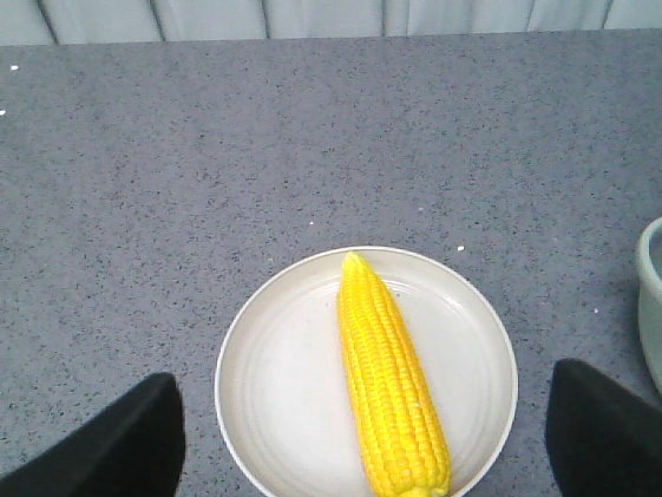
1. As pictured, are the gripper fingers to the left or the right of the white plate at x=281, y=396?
Right
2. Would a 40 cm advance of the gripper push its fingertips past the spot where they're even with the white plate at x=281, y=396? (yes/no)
Yes
